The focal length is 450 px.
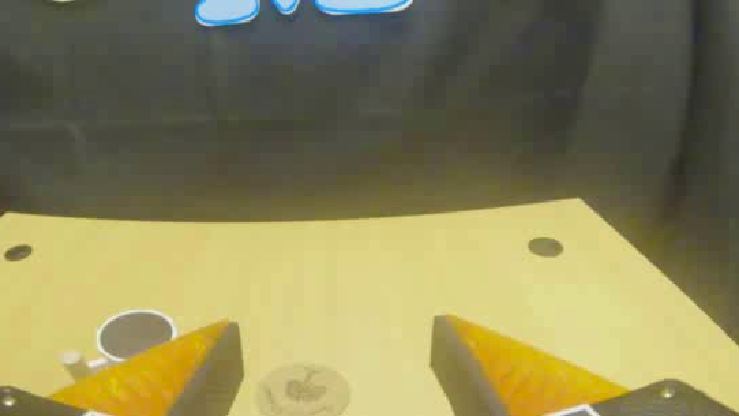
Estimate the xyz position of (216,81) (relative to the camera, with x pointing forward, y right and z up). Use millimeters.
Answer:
(658, -242, 228)

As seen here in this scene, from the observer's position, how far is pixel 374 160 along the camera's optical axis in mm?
707

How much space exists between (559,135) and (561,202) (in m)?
0.124

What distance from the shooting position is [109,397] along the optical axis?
0.089 metres

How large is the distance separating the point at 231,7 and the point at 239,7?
0.014 meters

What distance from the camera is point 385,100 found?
25.89 inches

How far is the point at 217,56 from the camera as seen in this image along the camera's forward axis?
2.096 feet

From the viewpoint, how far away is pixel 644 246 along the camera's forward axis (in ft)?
2.557

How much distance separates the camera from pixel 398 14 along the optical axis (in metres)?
0.590

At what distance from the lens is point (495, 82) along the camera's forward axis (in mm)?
642

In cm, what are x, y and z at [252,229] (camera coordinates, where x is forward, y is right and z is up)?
(66.2, -17.4, -3.8)

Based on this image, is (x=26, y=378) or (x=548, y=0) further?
(x=548, y=0)

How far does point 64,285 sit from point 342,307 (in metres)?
0.378

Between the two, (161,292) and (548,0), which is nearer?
(161,292)

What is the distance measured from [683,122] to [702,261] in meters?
0.283

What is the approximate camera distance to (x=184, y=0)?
596 mm

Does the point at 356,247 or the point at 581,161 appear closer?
the point at 356,247

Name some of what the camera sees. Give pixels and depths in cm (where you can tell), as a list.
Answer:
- cup (132,334)
- coaster (303,394): 36.3 cm
